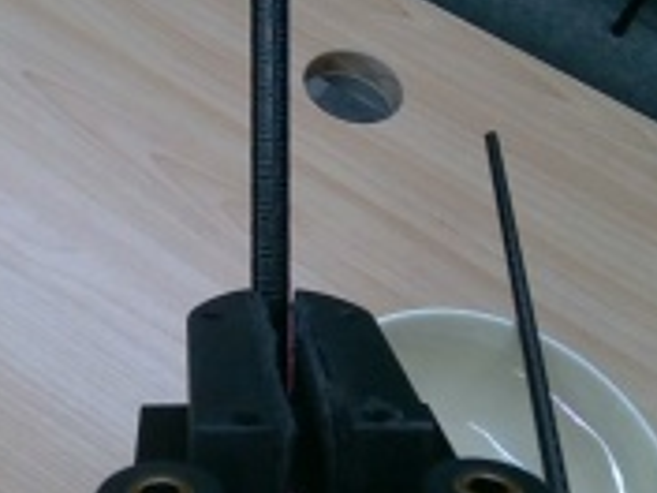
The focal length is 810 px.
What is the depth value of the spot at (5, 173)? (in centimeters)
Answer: 33 cm
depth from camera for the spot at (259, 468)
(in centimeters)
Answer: 7 cm
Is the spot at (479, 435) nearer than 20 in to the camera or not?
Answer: yes
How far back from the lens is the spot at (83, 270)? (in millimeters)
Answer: 313 mm
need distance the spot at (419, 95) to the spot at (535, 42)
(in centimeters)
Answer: 121 cm
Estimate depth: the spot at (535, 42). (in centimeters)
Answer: 155 cm
